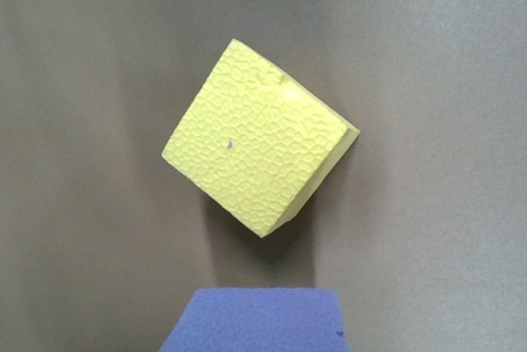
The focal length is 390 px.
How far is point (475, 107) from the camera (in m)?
0.194
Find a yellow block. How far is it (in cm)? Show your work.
Pixel: (257, 142)
Endpoints: (211, 196), (298, 83)
Size in the image = sqrt((298 - 211)**2 + (196 - 83)**2) = 143 px
Real size ~ 5.8 cm
Depth = focal length * real size / size in the image = 390 * 5.8 / 143 = 15.8 cm
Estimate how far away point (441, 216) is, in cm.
20.7
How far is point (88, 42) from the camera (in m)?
0.236
